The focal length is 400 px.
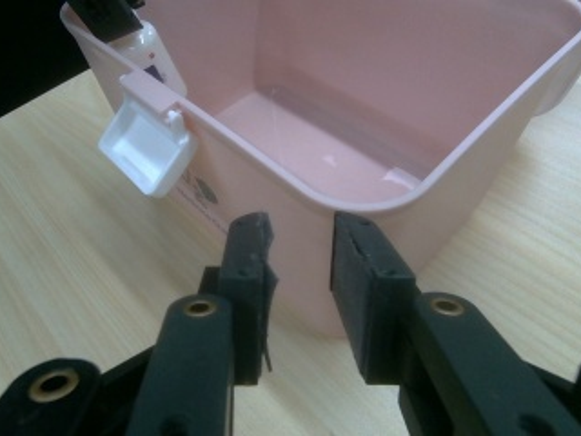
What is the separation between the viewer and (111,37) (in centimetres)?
19.8

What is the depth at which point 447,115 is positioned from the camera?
25.7 centimetres

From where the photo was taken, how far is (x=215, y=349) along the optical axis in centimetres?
5.8

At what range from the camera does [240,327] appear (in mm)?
73

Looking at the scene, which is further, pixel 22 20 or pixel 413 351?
pixel 22 20

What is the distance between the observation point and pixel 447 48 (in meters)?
0.232

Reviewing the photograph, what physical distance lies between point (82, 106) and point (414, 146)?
298mm

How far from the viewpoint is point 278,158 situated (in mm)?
304

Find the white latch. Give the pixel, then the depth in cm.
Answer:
(147, 157), 16.6 cm

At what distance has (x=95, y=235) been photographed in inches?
10.71

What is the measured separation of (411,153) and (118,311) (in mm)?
227

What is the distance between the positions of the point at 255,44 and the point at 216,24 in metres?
0.045

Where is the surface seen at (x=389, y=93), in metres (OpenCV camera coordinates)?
(0.068, -0.086, 0.279)

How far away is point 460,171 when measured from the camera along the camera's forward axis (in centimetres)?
13.2

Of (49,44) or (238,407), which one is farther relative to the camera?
(49,44)

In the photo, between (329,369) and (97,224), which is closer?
(329,369)

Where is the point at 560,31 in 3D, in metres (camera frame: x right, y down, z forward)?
(0.118, -0.082, 0.181)

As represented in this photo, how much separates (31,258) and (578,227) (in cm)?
36.1
